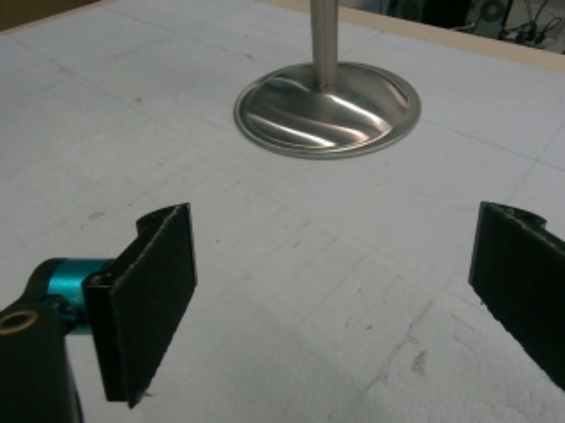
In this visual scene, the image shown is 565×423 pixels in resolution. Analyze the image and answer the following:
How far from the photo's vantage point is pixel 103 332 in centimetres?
6.6

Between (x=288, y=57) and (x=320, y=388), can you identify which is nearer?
(x=320, y=388)

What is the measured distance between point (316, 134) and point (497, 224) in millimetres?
190

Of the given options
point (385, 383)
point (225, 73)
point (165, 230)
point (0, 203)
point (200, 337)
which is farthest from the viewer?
point (225, 73)

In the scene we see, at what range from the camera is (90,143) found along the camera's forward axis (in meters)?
0.299

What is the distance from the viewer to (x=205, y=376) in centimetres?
16.2

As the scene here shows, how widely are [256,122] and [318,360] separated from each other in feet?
0.612

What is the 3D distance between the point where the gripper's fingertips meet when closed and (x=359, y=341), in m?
0.077

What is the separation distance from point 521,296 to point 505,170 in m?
0.179

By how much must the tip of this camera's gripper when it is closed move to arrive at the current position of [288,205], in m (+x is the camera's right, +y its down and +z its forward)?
(-0.008, -0.010, 0.118)

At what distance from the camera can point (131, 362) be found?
0.229 ft

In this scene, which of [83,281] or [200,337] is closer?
[83,281]

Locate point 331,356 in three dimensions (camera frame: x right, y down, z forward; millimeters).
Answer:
(21, 62, 163)

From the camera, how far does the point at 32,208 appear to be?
250 millimetres

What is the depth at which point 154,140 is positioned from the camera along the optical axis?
0.294 metres

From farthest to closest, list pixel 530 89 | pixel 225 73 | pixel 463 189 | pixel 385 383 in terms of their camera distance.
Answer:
pixel 225 73, pixel 530 89, pixel 463 189, pixel 385 383

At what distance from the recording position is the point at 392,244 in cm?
20.2

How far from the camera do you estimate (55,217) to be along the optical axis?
0.242m

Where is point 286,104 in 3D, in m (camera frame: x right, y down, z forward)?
(0.004, -0.084, 0.300)

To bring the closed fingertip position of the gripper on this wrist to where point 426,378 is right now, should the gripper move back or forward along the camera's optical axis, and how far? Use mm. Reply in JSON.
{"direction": "forward", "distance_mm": 40}

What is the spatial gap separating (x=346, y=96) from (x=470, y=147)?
0.324 feet

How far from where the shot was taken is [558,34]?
150.8cm

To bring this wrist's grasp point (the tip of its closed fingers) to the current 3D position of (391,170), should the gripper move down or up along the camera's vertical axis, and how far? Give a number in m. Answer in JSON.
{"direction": "up", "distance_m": 0.033}

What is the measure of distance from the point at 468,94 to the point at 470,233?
15.2 cm

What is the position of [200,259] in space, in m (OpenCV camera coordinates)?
(-0.044, 0.026, 0.207)

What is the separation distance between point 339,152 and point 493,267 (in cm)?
17.3

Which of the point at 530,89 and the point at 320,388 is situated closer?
the point at 320,388
